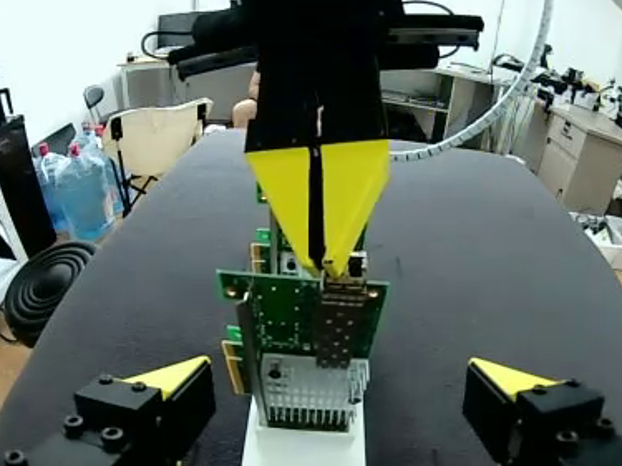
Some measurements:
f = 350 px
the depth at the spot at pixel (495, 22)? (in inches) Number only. 90.5
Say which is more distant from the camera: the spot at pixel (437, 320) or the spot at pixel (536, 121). spot at pixel (536, 121)
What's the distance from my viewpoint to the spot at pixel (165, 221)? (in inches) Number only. 16.6
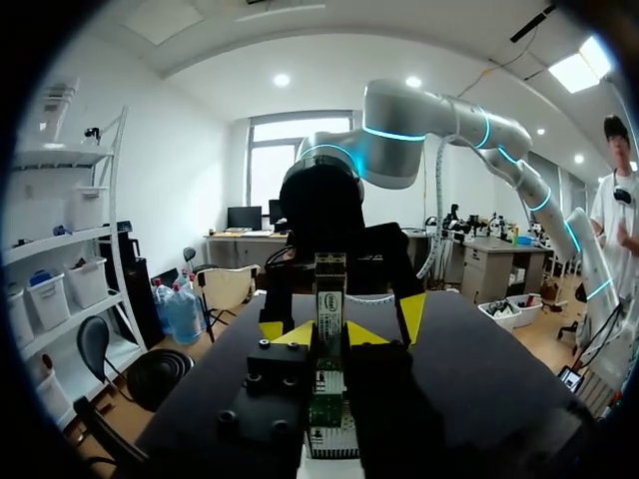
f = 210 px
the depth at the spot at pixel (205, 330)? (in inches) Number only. 59.9
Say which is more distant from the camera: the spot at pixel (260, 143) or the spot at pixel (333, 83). spot at pixel (260, 143)
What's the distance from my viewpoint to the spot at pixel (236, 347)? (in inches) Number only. 14.5
